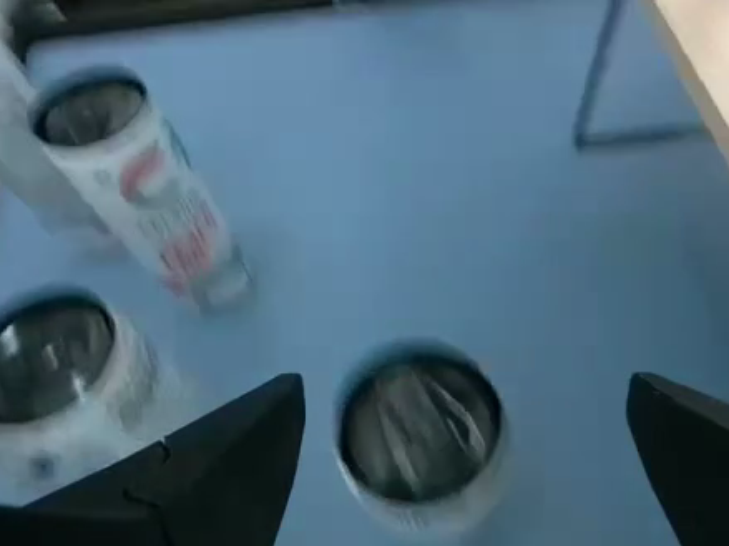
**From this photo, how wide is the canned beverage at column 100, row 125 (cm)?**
5.6 centimeters.

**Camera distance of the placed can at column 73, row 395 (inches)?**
7.7 inches.

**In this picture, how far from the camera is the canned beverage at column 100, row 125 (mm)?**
275 millimeters.

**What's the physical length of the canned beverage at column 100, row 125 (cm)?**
16.7 centimeters.

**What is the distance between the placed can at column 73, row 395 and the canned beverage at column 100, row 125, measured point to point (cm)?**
15.4 centimeters.

